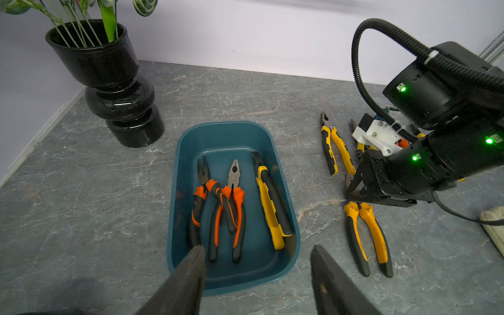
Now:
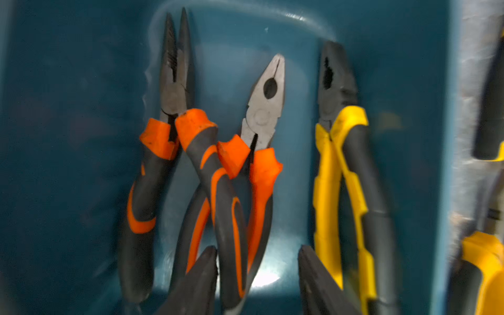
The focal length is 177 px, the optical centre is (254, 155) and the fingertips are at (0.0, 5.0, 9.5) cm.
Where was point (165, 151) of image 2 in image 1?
[202, 195]
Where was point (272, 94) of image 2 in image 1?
[235, 170]
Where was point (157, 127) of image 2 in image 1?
[199, 188]
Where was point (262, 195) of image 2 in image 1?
[239, 203]
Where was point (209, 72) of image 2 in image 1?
[214, 170]
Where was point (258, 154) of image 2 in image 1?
[234, 189]
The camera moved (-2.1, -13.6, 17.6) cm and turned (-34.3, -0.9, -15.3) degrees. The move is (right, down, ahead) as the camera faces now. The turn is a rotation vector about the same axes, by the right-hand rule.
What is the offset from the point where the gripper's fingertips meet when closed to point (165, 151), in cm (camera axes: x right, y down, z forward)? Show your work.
In image 1: (202, 195)
Lens distortion: small, but non-square pixels can throw off triangulation
Depth ≈ 10.2 cm
Right of the camera = (x - centre x) · depth / focal length = (165 - 254) · 10.2 / 177 = -5.1 cm
Down from the camera = (y - centre y) · depth / focal length = (151 - 155) · 10.2 / 177 = -0.2 cm
From the fingertips = (right, down, depth) - fingertips = (-5.1, -0.2, 10.2) - (0.0, 5.0, 9.5) = (-5.1, -5.2, 0.7) cm
Between the fingers? no
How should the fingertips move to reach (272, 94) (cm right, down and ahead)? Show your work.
In image 1: (235, 170)
Lens distortion: small, but non-square pixels can throw off triangulation
Depth ≈ 11.7 cm
Right of the camera ≈ 1.2 cm
Down from the camera ≈ -3.7 cm
From the fingertips = (right, down, depth) - fingertips = (1.2, -3.7, 11.7) - (0.0, 5.0, 9.5) = (1.2, -8.7, 2.2) cm
Between the fingers? no
